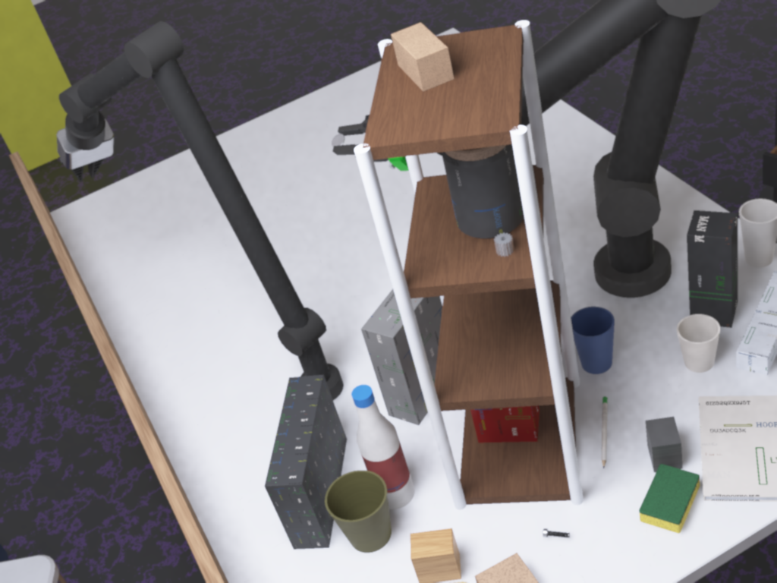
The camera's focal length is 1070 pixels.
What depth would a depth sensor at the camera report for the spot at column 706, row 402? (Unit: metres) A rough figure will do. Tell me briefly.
1.6m from the camera.

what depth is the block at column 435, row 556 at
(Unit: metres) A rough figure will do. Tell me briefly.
I'd estimate 1.5m.

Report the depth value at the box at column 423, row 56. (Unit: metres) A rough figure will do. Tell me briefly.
Approximately 1.2m.

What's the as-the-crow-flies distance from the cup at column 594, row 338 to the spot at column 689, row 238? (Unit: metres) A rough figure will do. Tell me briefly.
0.2m or so.

